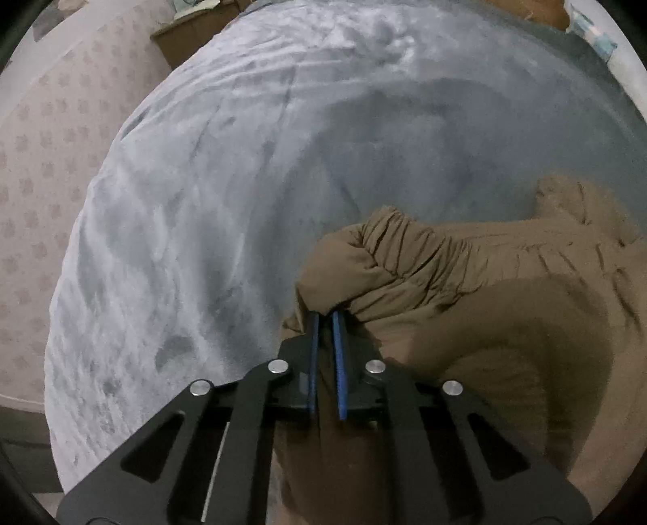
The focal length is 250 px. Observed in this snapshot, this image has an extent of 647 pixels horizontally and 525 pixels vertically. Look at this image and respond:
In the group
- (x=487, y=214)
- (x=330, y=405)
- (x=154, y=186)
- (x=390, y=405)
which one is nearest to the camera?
(x=390, y=405)

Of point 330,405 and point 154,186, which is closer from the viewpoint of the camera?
point 330,405

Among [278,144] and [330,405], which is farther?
[278,144]

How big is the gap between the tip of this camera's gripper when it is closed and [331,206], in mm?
113

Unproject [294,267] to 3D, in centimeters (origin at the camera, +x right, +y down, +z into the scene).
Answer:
(-2.2, 0.6, 19.5)

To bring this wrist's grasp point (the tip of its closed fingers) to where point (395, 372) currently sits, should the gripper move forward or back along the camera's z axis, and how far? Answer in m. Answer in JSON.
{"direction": "back", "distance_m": 0.055}

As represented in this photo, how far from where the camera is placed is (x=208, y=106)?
1.004 ft

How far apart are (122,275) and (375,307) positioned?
0.936ft

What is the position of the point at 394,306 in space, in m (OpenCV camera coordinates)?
(0.038, 0.025, 0.124)

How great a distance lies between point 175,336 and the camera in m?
0.188

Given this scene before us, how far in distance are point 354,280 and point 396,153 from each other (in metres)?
0.161

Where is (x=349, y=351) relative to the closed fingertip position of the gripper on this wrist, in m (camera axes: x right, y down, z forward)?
(0.011, 0.001, -0.038)

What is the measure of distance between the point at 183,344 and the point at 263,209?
0.467 feet

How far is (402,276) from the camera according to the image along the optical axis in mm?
127

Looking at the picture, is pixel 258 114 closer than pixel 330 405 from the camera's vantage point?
No

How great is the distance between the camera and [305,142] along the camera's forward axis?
0.240 m

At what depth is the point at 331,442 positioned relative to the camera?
87 mm

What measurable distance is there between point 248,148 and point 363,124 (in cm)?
13.2

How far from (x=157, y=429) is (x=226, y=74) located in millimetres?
501

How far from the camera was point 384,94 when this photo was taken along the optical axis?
24.4cm

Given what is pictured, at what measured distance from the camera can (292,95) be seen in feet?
0.909

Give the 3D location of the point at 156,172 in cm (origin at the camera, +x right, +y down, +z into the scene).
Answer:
(-23.2, -12.3, 27.4)

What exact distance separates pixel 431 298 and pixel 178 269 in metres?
0.219

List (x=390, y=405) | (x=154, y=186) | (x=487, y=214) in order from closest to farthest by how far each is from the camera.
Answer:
(x=390, y=405), (x=487, y=214), (x=154, y=186)

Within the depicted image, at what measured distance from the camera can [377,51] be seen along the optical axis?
0.278 m

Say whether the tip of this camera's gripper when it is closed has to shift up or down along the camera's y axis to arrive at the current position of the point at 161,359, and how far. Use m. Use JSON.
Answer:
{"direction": "down", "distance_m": 0.059}

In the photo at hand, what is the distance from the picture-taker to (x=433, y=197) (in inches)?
7.82
